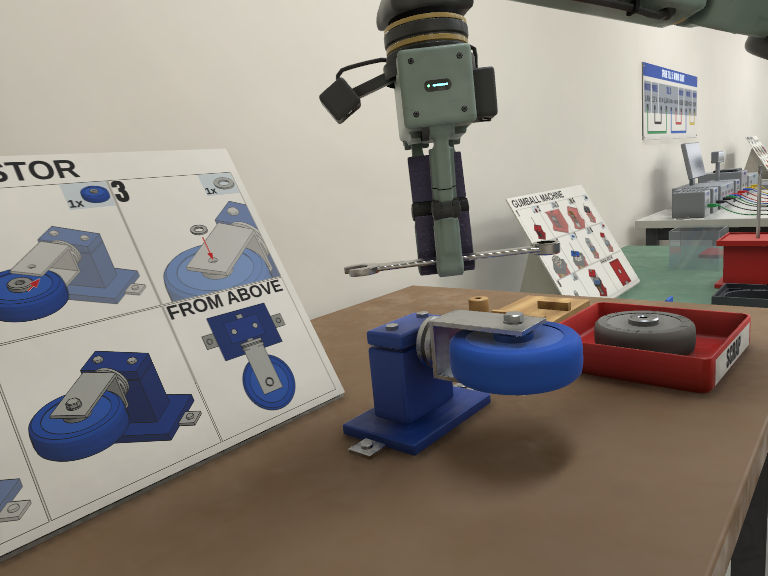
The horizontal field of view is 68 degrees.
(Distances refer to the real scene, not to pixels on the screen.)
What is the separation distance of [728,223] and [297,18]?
5.651ft

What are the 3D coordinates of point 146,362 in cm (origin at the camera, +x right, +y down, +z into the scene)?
(-19.8, 6.2, 47.4)

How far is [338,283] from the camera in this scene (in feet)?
3.35

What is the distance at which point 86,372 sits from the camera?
44.2cm

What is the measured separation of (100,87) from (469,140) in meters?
0.84

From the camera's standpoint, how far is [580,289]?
125.8 centimetres

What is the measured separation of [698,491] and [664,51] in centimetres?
258.9

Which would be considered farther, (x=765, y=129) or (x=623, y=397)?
(x=765, y=129)

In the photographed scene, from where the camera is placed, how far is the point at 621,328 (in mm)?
600

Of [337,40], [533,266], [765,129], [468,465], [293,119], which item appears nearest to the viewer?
[468,465]

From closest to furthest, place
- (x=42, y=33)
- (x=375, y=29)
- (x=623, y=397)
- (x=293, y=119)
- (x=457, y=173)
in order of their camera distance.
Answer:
1. (x=457, y=173)
2. (x=623, y=397)
3. (x=42, y=33)
4. (x=293, y=119)
5. (x=375, y=29)

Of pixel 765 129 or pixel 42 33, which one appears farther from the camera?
pixel 765 129

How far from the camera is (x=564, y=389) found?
1.810ft

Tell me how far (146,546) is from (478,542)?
21.2 cm

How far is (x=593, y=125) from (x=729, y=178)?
45.38 inches

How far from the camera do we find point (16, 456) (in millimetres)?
391

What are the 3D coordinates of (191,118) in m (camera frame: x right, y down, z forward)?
(-0.266, -0.234, 0.787)

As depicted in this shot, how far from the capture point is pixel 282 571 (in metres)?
0.33

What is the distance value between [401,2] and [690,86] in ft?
9.62

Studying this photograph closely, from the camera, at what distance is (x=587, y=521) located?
34.9cm

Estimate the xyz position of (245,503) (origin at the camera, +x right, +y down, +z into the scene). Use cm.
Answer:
(-9.9, 15.4, 40.6)

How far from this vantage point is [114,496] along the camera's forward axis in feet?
1.36

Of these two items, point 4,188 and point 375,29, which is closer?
point 4,188
